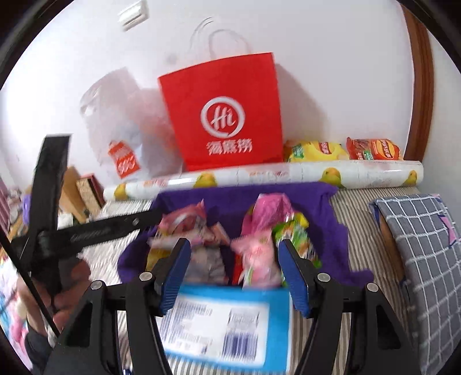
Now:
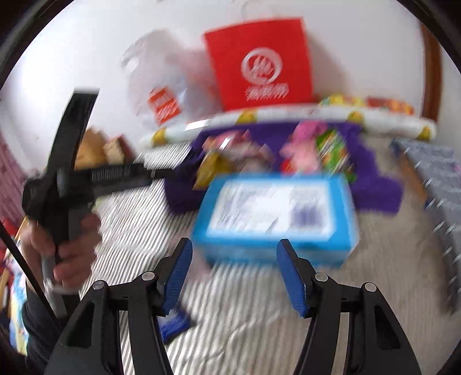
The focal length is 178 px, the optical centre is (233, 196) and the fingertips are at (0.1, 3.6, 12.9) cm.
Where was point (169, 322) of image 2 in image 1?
out of view
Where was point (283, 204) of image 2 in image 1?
[219, 326]
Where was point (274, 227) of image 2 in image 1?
[208, 350]
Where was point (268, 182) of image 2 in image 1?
[210, 295]
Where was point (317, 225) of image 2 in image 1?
[249, 356]
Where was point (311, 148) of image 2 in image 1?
[268, 239]
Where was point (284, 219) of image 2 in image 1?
[218, 344]
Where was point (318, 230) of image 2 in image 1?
[249, 358]
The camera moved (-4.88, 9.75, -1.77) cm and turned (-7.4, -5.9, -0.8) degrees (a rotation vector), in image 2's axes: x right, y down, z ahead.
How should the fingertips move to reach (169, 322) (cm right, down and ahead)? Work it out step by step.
Same point in image 1: out of view, so can't triangulate
Estimated depth ≈ 15.0 cm
Right of the camera ≈ -7.1 cm
Down from the camera ≈ 13.9 cm
Offset = (right, down, depth) − fingertips = (-7.1, 13.9, 15.0) − (0.1, 3.6, 12.9) = (-7.2, 10.3, 2.1) cm
Would the fingertips close on that exact spot? no
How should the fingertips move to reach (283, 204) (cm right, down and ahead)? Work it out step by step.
Same point in image 1: (219, 326)
Lens distortion: too large to triangulate
Estimated depth ≈ 16.8 cm
Right of the camera = (x − centre x) × depth ÷ focal length = (283 − 233) × 16.8 ÷ 178 = 4.7 cm
Down from the camera = (y − centre y) × depth ÷ focal length = (204 − 196) × 16.8 ÷ 178 = 0.8 cm
Offset = (right, down, depth) − fingertips = (4.7, 0.8, 16.8) − (0.1, 3.6, 12.9) = (4.6, -2.8, 3.9) cm
Would the fingertips close on that exact spot? no
